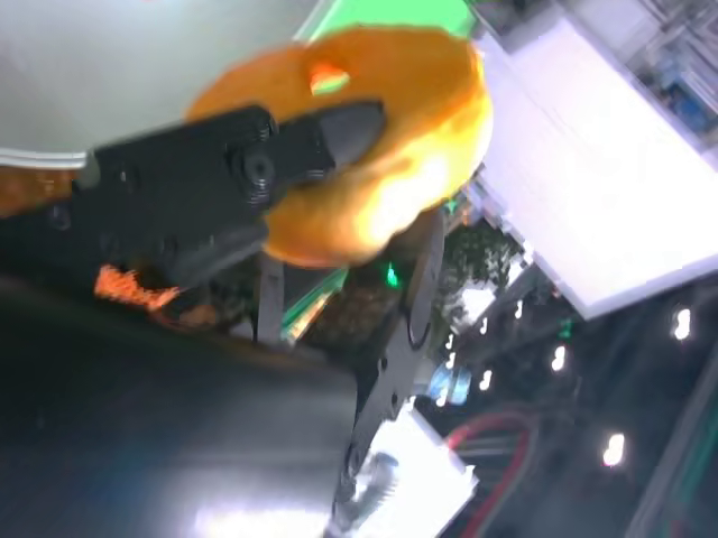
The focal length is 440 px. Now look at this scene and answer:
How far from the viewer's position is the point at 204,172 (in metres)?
0.076

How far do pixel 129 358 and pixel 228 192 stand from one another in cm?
3.6

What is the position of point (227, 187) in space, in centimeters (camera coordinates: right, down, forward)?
(-2.5, -1.4, 7.8)

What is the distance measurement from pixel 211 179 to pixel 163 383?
3.8 centimetres

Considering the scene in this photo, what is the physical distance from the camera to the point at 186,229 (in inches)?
2.88

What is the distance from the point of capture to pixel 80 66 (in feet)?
0.767

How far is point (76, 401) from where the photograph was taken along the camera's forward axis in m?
0.046

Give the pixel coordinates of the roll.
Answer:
(394, 158)

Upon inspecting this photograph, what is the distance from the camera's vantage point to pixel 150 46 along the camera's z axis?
256 mm

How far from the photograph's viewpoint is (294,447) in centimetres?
6.9

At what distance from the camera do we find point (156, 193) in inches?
2.76

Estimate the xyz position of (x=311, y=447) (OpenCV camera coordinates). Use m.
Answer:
(-0.009, 0.030, 0.071)

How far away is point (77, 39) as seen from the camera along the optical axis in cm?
22.6
